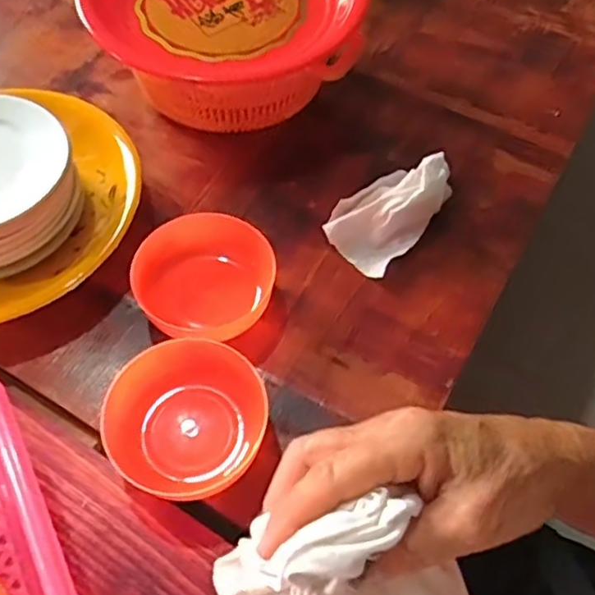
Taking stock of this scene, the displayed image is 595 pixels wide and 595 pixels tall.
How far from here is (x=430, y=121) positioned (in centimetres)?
60.9

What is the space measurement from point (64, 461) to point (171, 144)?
0.294 metres

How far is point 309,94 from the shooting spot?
0.554 m

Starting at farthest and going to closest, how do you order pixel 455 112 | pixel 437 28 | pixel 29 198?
pixel 437 28 → pixel 455 112 → pixel 29 198

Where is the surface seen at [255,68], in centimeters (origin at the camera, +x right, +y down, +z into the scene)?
(-3.6, -19.9, 54.9)

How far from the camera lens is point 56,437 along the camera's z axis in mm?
451

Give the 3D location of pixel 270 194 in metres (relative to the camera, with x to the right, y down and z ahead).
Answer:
(-0.024, -0.092, 0.567)

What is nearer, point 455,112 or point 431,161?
point 431,161

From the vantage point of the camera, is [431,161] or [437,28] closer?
[431,161]

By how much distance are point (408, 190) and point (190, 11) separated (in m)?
0.264

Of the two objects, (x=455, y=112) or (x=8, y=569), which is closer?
(x=8, y=569)

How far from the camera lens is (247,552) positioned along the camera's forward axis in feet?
0.929

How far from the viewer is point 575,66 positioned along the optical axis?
25.53 inches

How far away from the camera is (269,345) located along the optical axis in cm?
48.5

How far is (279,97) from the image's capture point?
55.8cm

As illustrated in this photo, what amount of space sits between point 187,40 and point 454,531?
1.532 ft

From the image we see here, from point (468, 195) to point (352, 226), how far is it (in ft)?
0.403

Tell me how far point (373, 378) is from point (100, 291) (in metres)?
0.227

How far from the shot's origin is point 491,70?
2.163ft

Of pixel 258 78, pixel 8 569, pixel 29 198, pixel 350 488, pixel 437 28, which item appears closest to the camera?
pixel 350 488

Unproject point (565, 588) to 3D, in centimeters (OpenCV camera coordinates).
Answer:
(18.4, 20.0, 45.1)

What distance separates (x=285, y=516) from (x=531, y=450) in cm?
10.6

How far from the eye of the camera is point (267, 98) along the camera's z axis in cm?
56.1
